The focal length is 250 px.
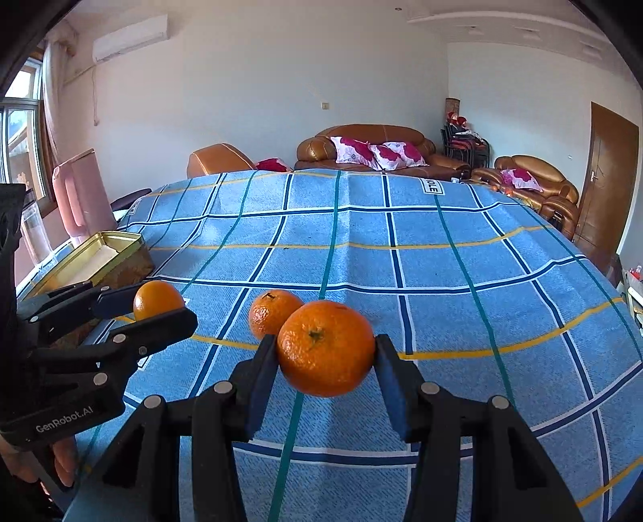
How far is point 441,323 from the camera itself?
0.196 m

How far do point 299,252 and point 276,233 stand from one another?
0.208 feet

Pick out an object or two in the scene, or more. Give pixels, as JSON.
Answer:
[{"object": "open tin", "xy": [101, 257]}]

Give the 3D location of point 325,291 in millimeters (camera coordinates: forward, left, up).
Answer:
(237, -1, -15)

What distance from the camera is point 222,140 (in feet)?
6.837

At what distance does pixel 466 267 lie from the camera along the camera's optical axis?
24.7 cm

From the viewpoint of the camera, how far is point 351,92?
7.931ft

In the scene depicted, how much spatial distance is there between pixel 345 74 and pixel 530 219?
3095mm

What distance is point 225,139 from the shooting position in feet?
6.872

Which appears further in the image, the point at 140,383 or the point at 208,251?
the point at 208,251

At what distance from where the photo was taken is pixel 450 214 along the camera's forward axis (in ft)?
1.052

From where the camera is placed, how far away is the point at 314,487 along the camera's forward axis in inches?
3.88

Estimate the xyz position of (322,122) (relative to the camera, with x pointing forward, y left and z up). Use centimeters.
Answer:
(249.0, 1.8, 180.8)

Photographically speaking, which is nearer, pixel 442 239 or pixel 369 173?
pixel 442 239

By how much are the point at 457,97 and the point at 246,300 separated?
476.6cm

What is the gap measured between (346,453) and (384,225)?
0.279 m

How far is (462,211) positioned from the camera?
0.321m

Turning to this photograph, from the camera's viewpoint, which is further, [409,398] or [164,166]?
[164,166]
